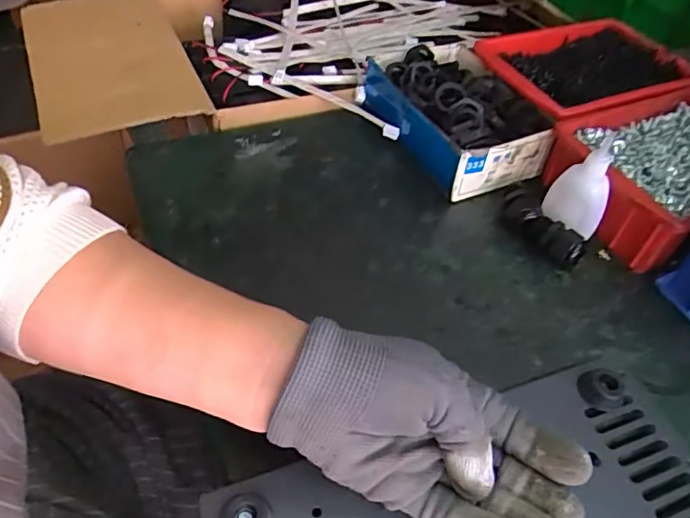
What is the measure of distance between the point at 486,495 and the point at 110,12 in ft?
1.94

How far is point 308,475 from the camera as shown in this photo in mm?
283

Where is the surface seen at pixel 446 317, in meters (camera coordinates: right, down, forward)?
(0.070, 0.041, 0.384)

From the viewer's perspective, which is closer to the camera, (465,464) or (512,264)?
(465,464)

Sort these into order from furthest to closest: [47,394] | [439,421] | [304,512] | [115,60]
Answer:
[115,60]
[47,394]
[304,512]
[439,421]

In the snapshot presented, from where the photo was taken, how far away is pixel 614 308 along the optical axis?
40.2 centimetres

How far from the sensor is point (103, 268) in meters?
0.28

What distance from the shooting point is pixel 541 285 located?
40.8 cm

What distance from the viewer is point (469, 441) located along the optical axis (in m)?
0.25

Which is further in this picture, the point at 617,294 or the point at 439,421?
the point at 617,294

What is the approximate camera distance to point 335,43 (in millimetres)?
616

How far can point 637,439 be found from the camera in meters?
0.32

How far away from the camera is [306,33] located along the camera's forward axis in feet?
2.02

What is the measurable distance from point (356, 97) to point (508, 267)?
9.28 inches

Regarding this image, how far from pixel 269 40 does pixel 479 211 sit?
0.30 m

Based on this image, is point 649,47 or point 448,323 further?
point 649,47

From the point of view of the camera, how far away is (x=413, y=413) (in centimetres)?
24.8

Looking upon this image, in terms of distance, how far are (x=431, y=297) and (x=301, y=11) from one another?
0.43 meters

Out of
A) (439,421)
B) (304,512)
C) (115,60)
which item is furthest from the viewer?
(115,60)

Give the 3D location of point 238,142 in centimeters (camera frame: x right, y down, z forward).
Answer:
(-9.4, -10.2, 48.5)

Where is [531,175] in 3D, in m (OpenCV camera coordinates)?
(0.164, -0.074, 0.485)

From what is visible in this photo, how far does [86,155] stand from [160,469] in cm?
25.8

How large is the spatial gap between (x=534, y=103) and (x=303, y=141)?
20.4cm
